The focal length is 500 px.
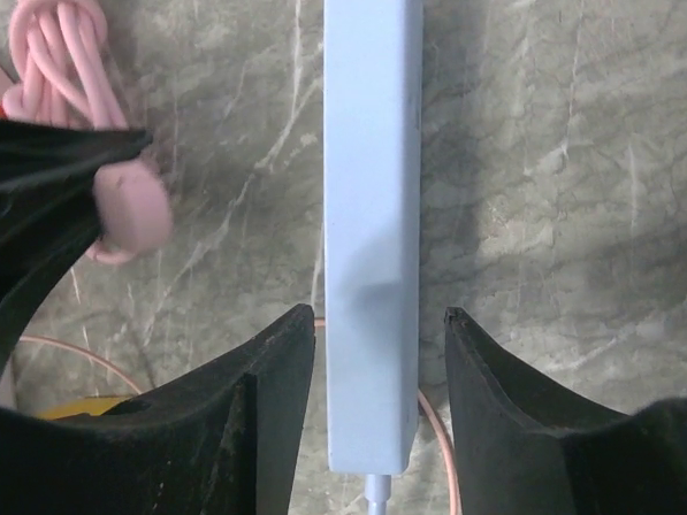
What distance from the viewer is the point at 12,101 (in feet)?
0.830

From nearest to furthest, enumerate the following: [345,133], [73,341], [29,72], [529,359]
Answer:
[345,133]
[529,359]
[29,72]
[73,341]

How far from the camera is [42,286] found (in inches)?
8.34

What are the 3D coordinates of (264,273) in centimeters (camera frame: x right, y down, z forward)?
(-3.8, 0.7, 24.8)

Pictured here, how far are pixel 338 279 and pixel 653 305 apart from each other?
0.345ft

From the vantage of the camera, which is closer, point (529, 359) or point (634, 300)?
point (634, 300)

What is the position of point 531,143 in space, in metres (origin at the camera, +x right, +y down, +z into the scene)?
(0.067, -0.041, 0.172)

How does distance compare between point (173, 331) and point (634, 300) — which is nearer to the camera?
point (634, 300)

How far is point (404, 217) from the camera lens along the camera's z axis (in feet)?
0.522

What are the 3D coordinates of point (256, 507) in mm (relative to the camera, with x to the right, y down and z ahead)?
(-15, 43, 88)

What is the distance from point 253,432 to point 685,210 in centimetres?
14.5

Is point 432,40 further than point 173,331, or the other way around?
point 173,331

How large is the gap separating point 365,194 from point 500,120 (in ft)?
0.201

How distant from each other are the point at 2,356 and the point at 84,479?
177mm

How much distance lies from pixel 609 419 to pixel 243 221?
0.208 m

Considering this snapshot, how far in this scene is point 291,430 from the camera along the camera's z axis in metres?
0.117

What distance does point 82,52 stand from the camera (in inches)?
10.05

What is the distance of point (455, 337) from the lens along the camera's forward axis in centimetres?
11.3

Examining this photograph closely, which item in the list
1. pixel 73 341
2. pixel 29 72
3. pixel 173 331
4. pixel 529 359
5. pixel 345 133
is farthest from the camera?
pixel 73 341

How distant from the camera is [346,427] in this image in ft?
0.558

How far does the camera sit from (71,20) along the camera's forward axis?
0.262 metres

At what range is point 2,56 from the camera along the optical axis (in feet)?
1.148

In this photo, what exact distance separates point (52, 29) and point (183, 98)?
0.227 feet
